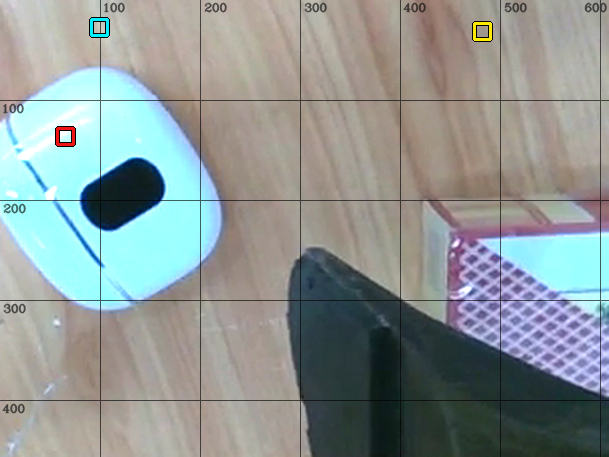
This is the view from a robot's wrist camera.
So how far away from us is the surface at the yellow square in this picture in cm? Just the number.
21.1
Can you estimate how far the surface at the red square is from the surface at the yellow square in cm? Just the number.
9.9
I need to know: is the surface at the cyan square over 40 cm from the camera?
No
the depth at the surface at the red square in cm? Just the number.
18.0
